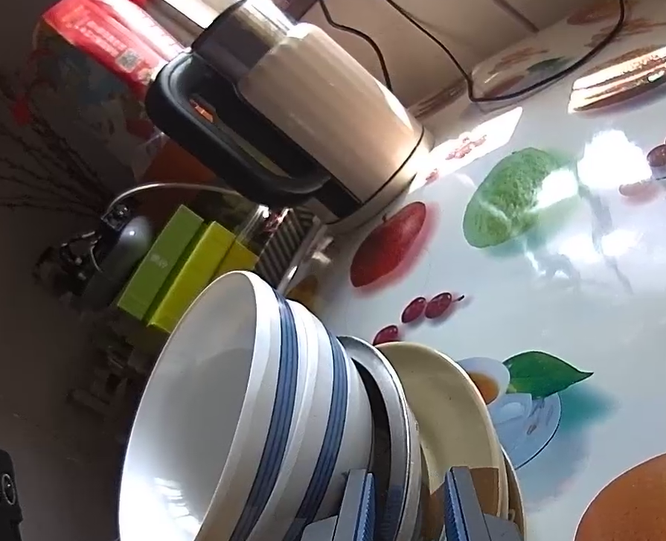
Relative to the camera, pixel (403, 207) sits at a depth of 39 centimeters.
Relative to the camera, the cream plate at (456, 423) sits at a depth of 15 centimeters.
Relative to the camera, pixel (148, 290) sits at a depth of 53 centimeters.
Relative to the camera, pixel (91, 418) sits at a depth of 95 centimeters.
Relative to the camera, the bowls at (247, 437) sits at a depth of 10 centimeters.
